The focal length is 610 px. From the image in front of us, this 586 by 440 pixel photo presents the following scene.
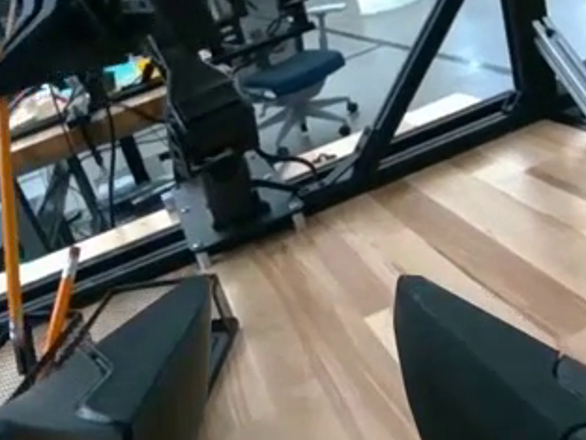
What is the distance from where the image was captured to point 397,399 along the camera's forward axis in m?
0.387

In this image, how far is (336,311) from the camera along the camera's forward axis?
0.489m

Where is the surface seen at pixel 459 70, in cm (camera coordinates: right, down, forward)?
(91.5, -82.7, 337.0)

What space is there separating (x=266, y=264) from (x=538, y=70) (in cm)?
37.1

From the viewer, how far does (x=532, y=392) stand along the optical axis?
0.221 ft

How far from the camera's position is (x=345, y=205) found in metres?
0.654

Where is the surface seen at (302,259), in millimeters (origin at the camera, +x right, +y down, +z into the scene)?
(8, 37, 578)

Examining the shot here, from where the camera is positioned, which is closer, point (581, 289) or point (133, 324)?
point (133, 324)

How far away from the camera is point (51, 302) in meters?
0.617

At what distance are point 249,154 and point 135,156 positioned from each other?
2294mm

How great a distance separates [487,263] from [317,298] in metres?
0.139

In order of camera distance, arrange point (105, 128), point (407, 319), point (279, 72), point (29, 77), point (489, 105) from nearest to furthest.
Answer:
point (407, 319) < point (29, 77) < point (489, 105) < point (105, 128) < point (279, 72)

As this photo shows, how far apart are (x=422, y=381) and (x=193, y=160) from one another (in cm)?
53.0

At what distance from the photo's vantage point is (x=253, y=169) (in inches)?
25.75

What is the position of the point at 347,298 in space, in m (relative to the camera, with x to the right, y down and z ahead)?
(0.044, 0.064, 0.500)

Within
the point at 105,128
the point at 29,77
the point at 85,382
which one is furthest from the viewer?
the point at 105,128

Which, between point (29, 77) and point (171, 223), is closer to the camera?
point (29, 77)

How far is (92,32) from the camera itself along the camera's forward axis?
1.153ft

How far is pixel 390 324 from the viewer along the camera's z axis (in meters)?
0.455

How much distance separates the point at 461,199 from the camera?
592 millimetres

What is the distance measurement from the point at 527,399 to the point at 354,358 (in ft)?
1.234

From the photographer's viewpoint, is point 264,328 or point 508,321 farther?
point 264,328
